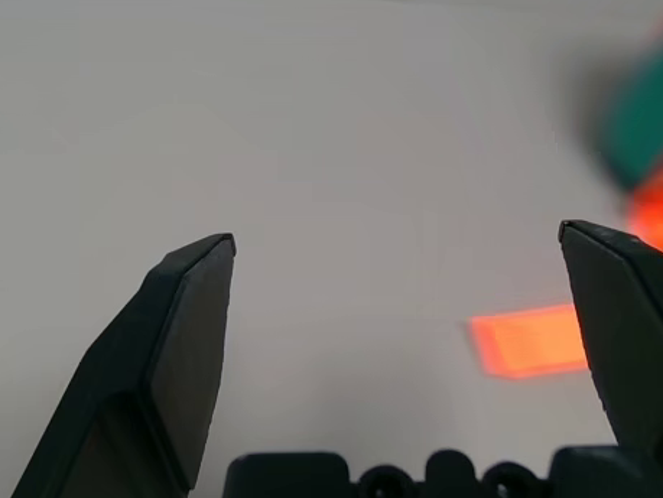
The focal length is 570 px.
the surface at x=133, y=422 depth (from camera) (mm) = 79
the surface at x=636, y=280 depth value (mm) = 89
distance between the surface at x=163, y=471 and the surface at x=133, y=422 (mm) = 11
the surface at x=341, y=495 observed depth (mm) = 66
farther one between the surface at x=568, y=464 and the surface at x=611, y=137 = surface at x=611, y=137
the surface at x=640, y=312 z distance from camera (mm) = 87
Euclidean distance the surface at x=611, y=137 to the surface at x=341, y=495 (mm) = 339
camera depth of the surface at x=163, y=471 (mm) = 85
